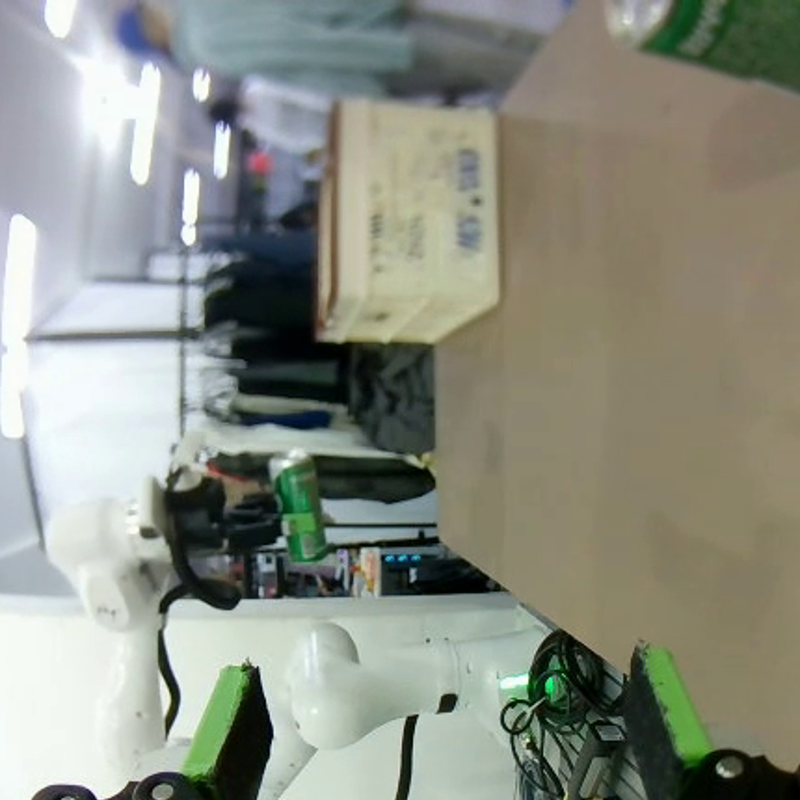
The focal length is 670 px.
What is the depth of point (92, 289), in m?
2.22
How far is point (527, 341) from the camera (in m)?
0.71
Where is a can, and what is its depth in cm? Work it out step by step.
Location: (293, 473)
Edges: (288, 453), (314, 560)
Size in pixels = √((314 - 288)² + (560 - 453)²) = 110 px
Physical size ≈ 13.2 cm
Distance from the camera = focal length × physical size / size in pixels = 670 × 13.2 / 110 = 80.4 cm
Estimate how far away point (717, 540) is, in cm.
38.1
